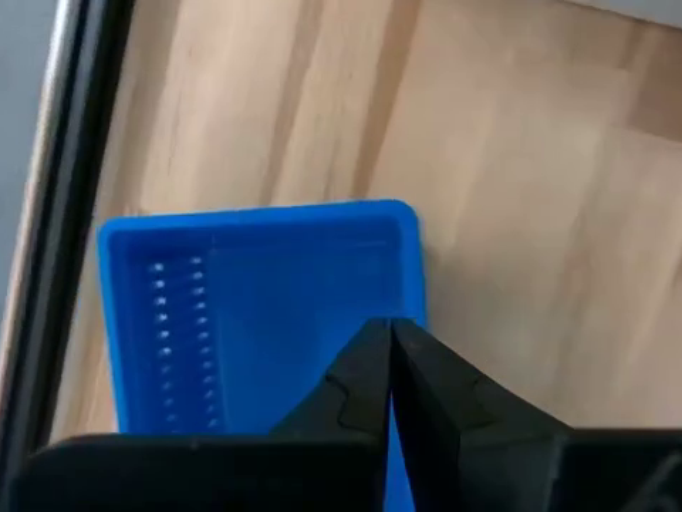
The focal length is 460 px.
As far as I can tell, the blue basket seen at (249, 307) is 0.234 m from the camera.
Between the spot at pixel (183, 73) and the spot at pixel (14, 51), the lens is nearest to the spot at pixel (183, 73).
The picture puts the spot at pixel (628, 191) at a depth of 0.191 m.
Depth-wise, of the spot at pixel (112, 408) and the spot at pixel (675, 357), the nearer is the spot at pixel (675, 357).
